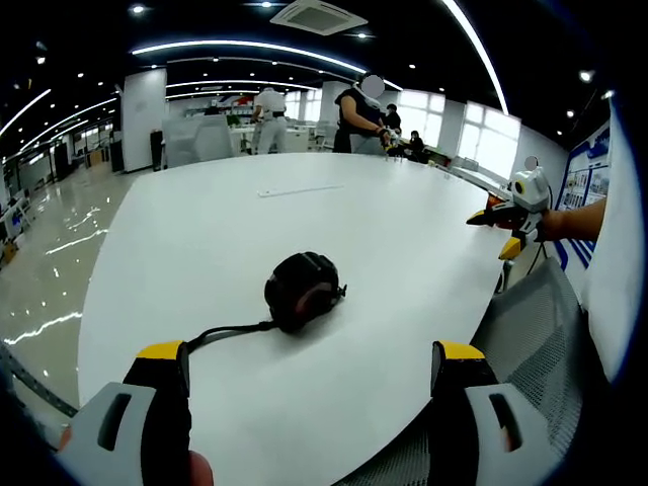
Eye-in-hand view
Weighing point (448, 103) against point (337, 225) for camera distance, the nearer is point (337, 225).
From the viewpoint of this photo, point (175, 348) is 81 mm away.
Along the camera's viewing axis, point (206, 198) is 537 mm out.
